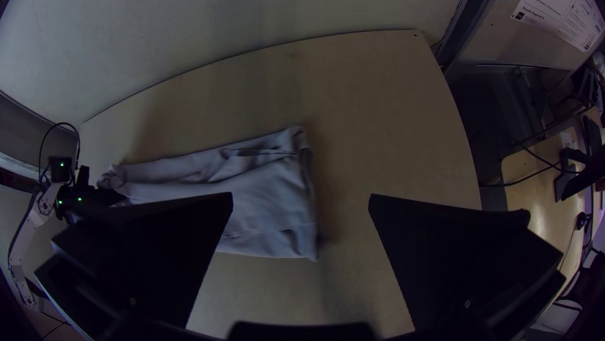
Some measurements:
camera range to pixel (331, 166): 0.36 m.
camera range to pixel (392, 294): 0.28 m.
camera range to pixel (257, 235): 0.34 m.
